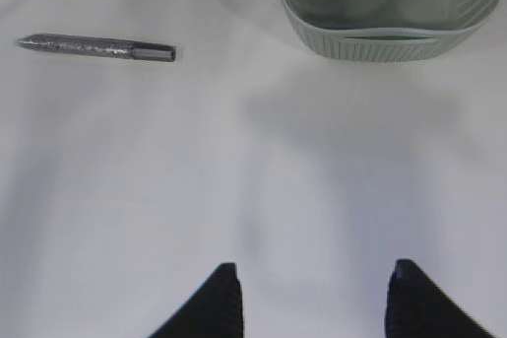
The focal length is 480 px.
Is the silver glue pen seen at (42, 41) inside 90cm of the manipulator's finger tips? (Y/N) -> Y
